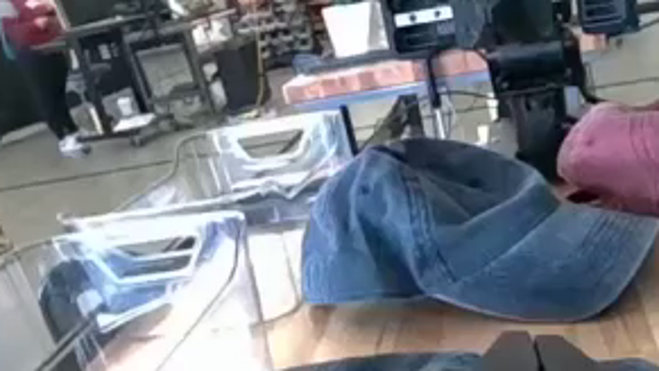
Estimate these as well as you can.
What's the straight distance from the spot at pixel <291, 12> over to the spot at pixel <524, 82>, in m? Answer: 3.596 meters
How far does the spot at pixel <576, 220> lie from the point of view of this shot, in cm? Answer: Maybe 48.9 centimeters.
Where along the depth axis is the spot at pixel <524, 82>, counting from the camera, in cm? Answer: Around 71.2 centimeters.
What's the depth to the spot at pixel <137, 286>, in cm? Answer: About 64.6 centimeters.
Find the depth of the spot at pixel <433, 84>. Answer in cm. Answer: 182.9 centimeters.
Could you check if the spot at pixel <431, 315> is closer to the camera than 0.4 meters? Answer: no
